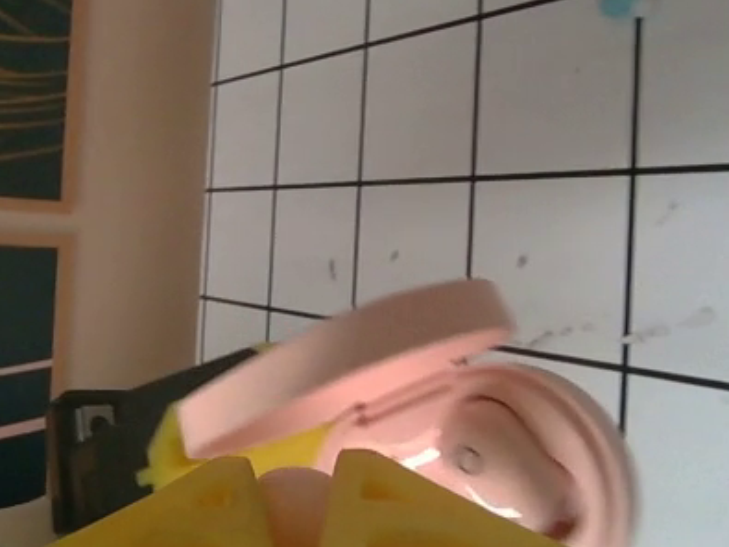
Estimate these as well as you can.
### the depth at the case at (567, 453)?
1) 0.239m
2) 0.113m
2)

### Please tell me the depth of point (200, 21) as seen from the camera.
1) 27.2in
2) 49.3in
1)

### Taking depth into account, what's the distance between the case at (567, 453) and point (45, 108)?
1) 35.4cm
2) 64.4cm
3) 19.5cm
2)

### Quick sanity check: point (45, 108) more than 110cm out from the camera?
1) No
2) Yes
1)

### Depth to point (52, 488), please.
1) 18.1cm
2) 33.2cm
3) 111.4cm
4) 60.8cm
1)

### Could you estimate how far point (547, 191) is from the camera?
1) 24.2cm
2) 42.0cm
2)

